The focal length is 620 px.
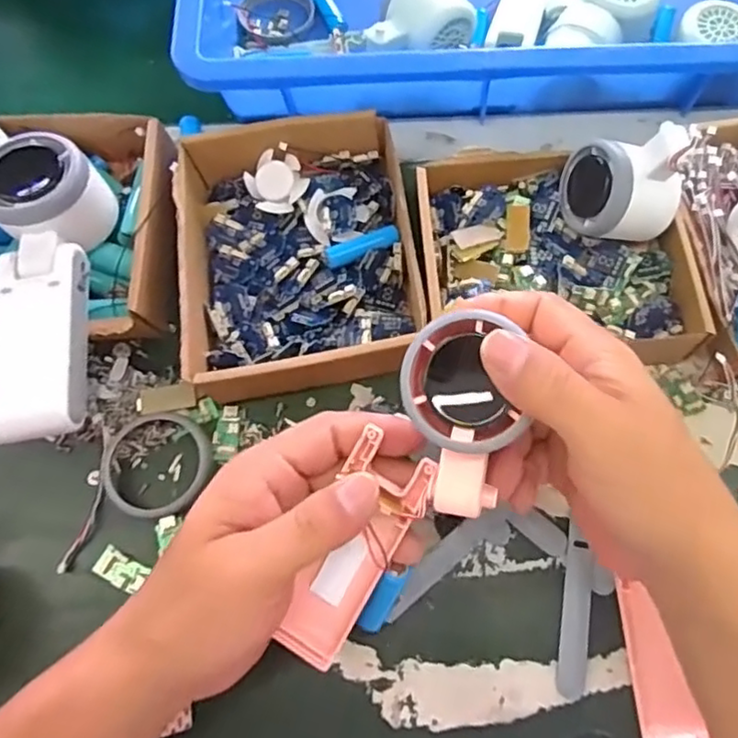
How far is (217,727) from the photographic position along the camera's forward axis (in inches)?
14.48

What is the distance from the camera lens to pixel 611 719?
13.33 inches

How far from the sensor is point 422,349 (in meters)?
0.264

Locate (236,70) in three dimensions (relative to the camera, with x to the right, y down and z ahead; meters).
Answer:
(-0.087, -0.200, 0.408)

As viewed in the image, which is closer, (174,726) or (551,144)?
(174,726)

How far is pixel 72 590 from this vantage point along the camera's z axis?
39.7cm

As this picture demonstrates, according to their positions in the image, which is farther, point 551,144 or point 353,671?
point 551,144

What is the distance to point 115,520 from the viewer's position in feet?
1.334

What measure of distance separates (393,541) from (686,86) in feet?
1.215

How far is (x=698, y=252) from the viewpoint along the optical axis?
1.154 ft

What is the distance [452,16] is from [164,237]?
0.255 m

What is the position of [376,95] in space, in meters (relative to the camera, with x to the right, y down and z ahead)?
(0.006, -0.201, 0.436)

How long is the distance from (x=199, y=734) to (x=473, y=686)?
0.464 feet

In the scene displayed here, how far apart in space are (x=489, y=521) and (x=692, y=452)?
0.153m

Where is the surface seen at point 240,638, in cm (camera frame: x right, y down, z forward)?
(-4.7, 10.3, 27.5)

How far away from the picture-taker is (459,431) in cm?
25.7

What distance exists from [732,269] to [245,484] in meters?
0.313

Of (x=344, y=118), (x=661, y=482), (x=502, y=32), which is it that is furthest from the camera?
(x=502, y=32)

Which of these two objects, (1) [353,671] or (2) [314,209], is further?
(2) [314,209]

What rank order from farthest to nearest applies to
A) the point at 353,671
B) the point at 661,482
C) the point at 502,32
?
the point at 502,32 > the point at 353,671 > the point at 661,482

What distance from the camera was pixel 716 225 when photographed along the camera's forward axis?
0.358 metres

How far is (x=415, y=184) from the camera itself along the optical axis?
15.15 inches

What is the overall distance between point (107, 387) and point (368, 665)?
0.226 metres
